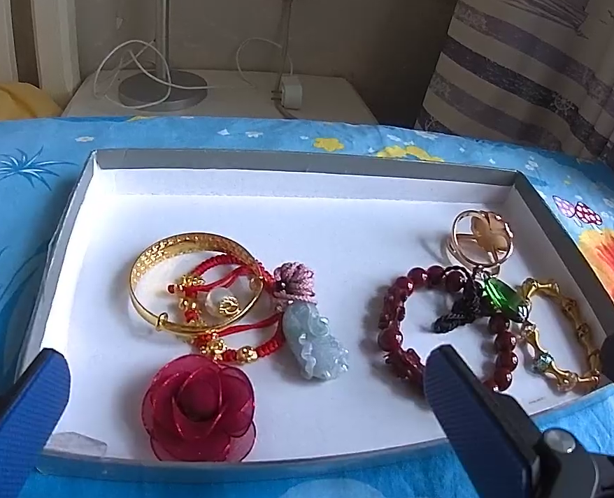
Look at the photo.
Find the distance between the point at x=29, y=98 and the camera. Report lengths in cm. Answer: The depth is 58 cm.
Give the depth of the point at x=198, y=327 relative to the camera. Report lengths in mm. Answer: Somewhere near 175 mm.
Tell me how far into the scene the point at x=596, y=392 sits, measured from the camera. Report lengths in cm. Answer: Roughly 16 cm.
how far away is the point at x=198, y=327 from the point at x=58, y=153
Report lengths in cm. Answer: I'd say 17 cm.
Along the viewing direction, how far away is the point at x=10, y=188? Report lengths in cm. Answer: Close to 22 cm.
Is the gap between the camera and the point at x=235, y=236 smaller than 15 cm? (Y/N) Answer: N
